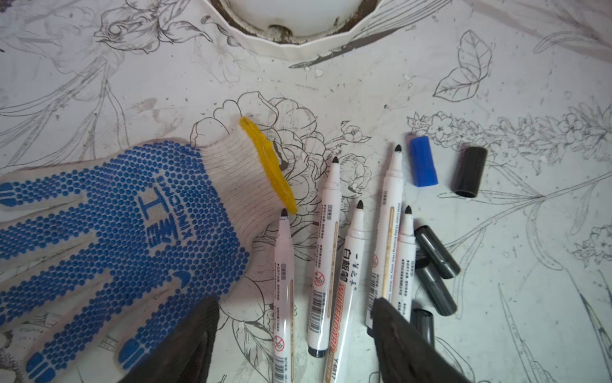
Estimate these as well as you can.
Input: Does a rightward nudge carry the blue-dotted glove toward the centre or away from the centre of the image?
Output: toward the centre
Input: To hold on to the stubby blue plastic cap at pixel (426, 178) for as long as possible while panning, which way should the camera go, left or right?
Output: right
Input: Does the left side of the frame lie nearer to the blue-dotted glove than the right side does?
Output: yes
